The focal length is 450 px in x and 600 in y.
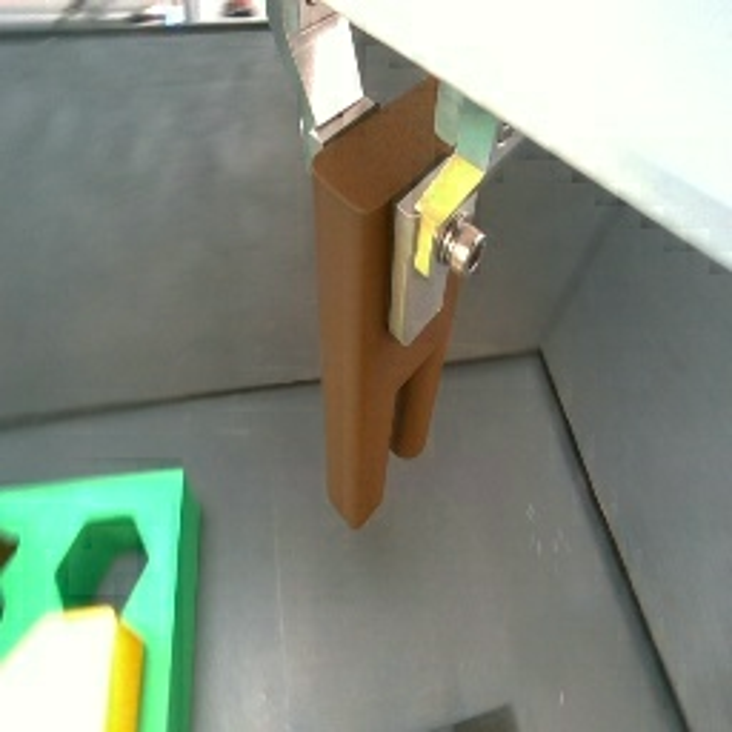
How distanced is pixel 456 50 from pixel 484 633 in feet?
0.98

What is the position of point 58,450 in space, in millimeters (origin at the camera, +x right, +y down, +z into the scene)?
(-235, 50, 348)

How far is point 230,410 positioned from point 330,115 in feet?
0.90

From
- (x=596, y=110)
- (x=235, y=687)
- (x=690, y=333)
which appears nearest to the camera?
(x=596, y=110)

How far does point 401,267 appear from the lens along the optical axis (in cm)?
12.7

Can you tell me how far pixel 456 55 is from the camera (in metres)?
0.08

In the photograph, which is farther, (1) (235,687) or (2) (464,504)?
(2) (464,504)

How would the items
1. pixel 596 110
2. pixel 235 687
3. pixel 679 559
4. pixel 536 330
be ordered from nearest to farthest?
pixel 596 110, pixel 235 687, pixel 679 559, pixel 536 330

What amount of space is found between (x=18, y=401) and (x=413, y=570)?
32.1 cm

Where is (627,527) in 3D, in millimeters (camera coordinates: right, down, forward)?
(200, 90, 328)

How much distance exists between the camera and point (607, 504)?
1.117 feet

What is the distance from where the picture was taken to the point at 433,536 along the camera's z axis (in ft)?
1.10

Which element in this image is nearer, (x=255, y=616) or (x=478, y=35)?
(x=478, y=35)

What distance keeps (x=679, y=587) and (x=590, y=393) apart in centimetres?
12.2

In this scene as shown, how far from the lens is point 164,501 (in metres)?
0.28

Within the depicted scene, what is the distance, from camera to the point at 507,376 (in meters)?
0.41

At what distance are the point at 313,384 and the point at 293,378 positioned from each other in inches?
0.75

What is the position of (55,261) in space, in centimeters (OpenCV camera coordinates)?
(-22.9, -5.9, 33.5)

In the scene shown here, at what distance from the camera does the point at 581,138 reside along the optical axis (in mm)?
68

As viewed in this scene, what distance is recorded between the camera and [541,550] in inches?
13.19

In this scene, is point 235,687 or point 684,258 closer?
point 235,687

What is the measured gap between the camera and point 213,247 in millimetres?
351
